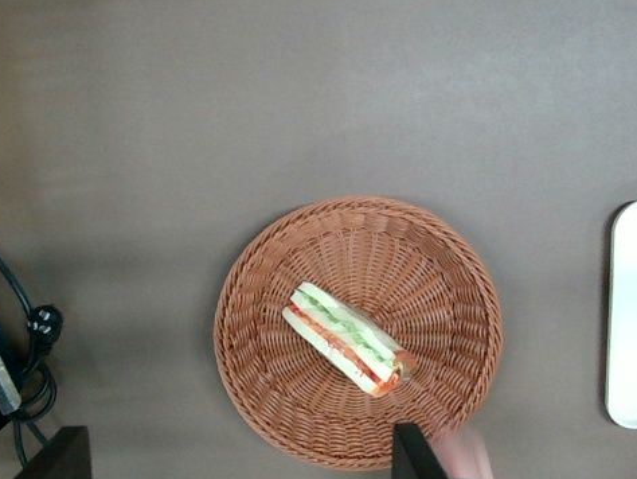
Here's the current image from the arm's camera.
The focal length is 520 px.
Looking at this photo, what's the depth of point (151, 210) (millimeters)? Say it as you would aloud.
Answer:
Five hundred sixty-one millimetres
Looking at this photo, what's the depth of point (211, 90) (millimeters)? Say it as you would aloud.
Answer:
Five hundred forty-two millimetres
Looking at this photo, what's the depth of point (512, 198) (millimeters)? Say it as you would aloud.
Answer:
Five hundred sixty-three millimetres
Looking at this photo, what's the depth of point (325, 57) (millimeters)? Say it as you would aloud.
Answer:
Five hundred thirty-eight millimetres
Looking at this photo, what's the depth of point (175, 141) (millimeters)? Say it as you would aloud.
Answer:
Five hundred fifty millimetres
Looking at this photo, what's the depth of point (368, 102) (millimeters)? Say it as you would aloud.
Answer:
Five hundred forty-six millimetres
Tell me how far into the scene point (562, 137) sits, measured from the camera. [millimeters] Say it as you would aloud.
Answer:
Five hundred fifty-four millimetres
